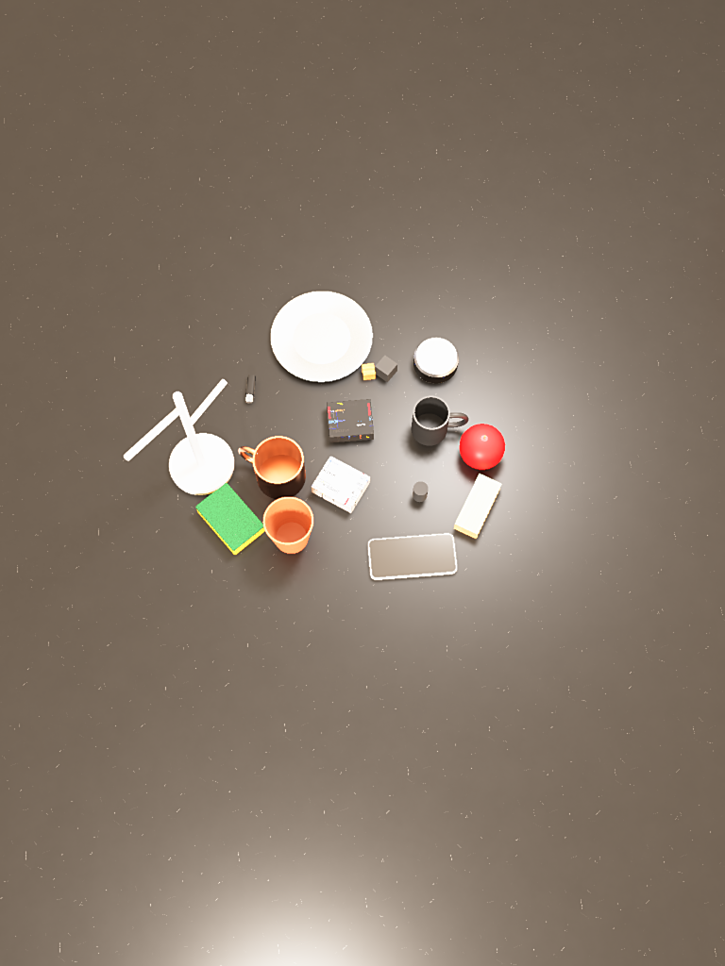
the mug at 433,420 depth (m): 2.10
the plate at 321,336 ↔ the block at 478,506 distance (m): 0.46
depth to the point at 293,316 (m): 2.17
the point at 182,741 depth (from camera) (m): 1.90
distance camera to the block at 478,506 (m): 2.02
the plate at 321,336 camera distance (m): 2.17
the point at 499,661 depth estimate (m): 1.95
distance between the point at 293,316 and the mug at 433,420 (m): 0.34
